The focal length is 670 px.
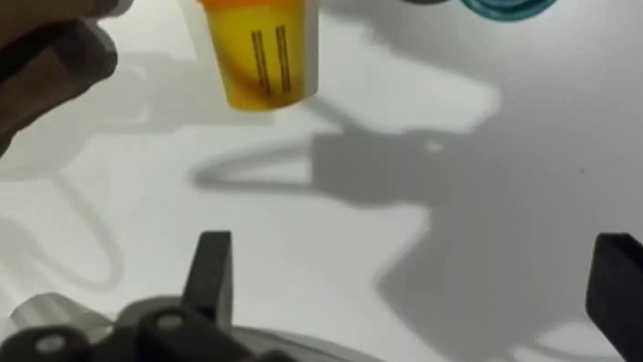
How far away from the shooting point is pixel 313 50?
0.32m

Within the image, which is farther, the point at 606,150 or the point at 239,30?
the point at 606,150

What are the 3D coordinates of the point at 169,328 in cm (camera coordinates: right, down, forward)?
(-2.6, 2.5, 11.3)

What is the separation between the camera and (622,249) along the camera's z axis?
0.493ft

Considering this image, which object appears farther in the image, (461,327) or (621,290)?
(461,327)

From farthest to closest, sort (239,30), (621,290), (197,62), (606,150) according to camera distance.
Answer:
1. (606,150)
2. (197,62)
3. (239,30)
4. (621,290)

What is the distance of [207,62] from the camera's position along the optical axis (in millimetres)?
320

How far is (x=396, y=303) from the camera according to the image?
0.37 meters

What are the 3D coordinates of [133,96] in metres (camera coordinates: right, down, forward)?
(-0.092, -0.042, 0.322)

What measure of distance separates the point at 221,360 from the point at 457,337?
0.31m

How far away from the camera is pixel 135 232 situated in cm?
34.7

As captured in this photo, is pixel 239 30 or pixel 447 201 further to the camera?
pixel 447 201

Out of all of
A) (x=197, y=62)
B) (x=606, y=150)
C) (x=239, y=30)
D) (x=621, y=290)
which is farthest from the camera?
(x=606, y=150)

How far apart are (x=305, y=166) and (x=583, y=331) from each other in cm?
18.8

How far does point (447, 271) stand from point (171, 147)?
0.16 meters

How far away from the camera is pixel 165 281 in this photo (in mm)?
358

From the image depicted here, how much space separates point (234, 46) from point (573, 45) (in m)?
0.17

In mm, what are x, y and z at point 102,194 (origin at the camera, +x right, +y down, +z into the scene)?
(-113, 7, 338)

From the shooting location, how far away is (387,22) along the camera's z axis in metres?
0.32

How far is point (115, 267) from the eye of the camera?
1.157 ft

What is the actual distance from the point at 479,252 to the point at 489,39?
114 mm

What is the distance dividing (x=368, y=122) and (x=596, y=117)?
0.12 meters

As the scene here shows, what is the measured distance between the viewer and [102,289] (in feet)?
1.17
